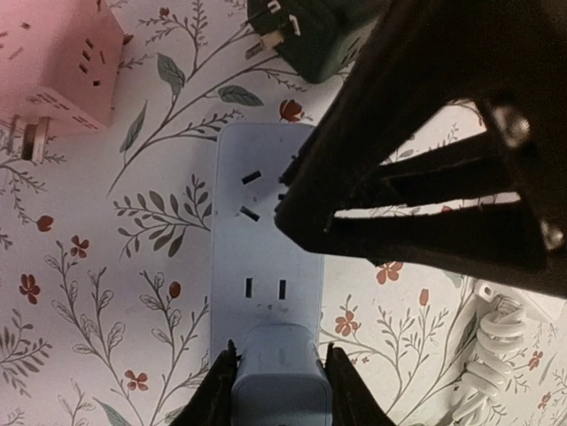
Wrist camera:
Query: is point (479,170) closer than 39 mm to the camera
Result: No
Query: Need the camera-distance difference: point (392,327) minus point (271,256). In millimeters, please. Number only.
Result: 33
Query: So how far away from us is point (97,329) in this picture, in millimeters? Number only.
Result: 129
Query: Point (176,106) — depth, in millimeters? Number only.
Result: 139
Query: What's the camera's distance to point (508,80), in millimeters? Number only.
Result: 23
